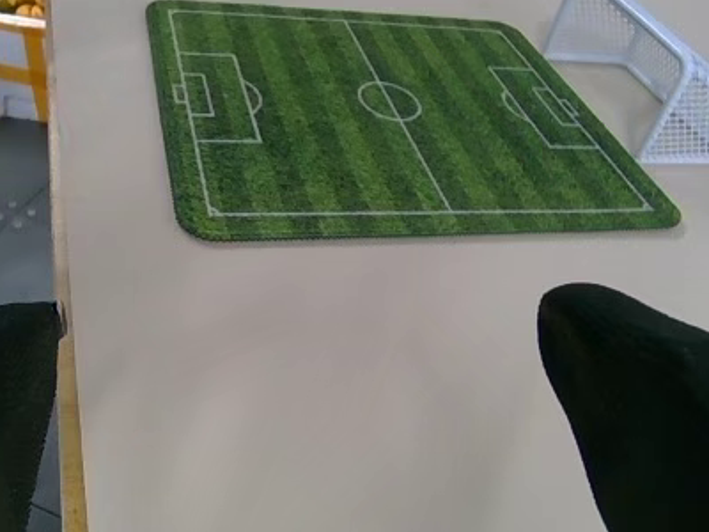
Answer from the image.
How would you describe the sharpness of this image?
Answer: Slightly soft and grainy
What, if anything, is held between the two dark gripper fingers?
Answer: Nothing
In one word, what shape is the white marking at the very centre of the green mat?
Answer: Circle
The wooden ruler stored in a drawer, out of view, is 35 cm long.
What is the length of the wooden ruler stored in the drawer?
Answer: The wooden ruler is 35 cm long.
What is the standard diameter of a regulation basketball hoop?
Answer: A regulation basketball hoop has an inner diameter of about 46 centimetres (18 inches).
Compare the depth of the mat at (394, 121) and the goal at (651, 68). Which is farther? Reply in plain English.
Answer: Between the mat at (394, 121) and the goal at (651, 68), the object deeper in the scene is the goal.
